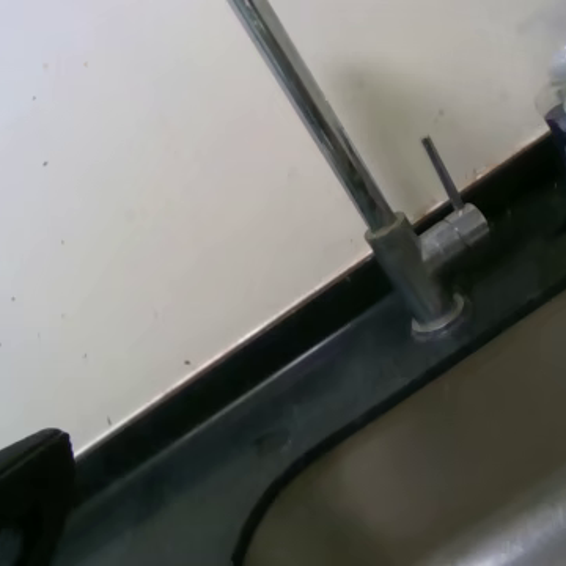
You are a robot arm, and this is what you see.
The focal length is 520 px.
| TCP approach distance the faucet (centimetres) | 28.8 |
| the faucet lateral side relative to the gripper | right |
